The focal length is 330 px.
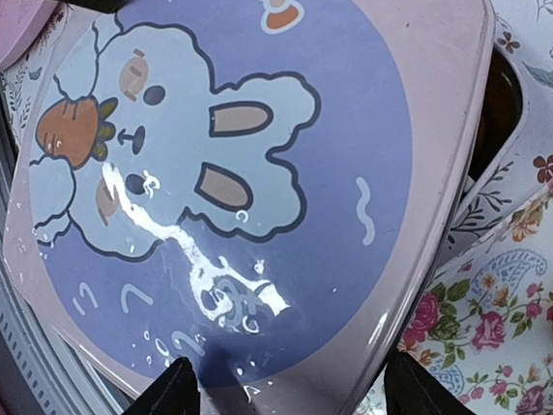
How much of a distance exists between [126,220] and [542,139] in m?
0.184

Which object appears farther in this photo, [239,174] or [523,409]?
[523,409]

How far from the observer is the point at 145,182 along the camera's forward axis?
10.3 centimetres

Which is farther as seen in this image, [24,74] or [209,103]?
[24,74]

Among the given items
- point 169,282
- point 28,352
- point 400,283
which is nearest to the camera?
point 400,283

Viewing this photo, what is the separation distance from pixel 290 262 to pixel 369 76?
5.4 cm

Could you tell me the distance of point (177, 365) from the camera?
0.282ft

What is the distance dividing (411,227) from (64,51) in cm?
15.5

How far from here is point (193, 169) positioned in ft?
0.319

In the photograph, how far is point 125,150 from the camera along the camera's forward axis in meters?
0.105

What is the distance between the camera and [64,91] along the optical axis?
116 millimetres

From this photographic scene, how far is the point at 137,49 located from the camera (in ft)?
0.345

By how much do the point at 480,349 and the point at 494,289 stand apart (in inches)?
1.18

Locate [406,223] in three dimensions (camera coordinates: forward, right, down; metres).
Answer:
(0.076, 0.032, 0.004)

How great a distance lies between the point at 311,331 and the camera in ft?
0.275

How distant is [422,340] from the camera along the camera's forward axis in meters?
0.135

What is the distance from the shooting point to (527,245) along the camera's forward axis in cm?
12.1

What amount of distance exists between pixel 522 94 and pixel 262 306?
10.9 centimetres

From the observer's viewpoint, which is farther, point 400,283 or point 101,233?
point 101,233

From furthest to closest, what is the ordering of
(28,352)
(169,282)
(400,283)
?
(28,352), (169,282), (400,283)

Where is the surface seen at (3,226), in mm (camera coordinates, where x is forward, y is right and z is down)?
(245, -267, 20)

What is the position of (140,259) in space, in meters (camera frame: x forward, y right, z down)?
(0.103, -0.045, 0.017)

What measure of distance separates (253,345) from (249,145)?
0.057m
